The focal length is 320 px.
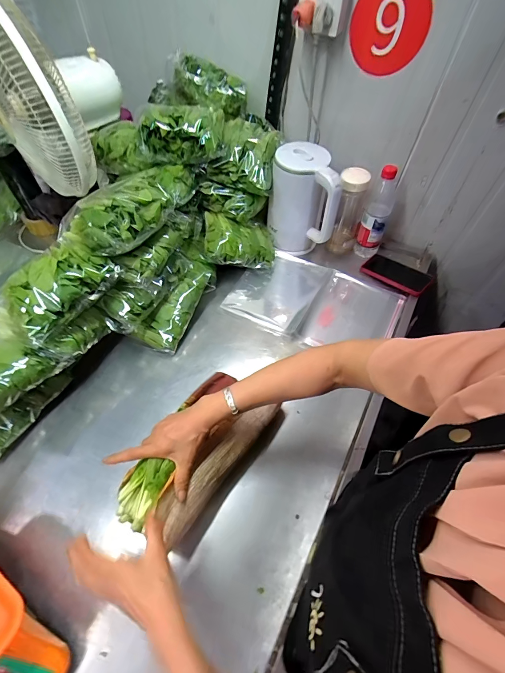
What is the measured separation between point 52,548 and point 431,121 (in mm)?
1006

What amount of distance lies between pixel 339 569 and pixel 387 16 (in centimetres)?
84.4

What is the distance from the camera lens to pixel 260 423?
54.3 cm

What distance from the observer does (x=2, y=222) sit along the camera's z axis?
84.4 centimetres

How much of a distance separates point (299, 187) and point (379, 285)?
307 millimetres

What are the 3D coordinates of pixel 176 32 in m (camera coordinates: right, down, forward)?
(-0.197, -0.791, 0.828)

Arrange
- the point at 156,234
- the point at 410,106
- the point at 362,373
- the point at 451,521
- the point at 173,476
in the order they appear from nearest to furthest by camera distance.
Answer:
the point at 451,521 < the point at 362,373 < the point at 173,476 < the point at 156,234 < the point at 410,106

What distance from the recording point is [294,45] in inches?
24.79

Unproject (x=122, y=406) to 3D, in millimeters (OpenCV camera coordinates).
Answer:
(-258, 137, 629)

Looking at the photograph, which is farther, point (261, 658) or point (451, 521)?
point (261, 658)

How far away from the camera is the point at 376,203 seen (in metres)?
0.753

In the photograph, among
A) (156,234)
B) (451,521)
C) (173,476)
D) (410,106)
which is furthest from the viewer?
(410,106)

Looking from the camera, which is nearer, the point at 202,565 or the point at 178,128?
the point at 202,565

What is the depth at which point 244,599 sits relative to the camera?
45.5 cm

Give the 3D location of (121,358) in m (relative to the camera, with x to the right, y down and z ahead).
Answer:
(-0.277, 0.047, 0.672)

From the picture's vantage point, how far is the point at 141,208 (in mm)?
589

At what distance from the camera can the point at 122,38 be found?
0.915 m

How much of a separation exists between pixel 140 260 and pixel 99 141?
32.6 centimetres

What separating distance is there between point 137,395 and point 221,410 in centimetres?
25.9

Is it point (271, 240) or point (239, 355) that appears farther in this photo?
point (271, 240)

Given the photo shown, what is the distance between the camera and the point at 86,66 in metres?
0.661

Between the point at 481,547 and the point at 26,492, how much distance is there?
2.097 feet

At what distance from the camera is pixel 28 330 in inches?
20.53
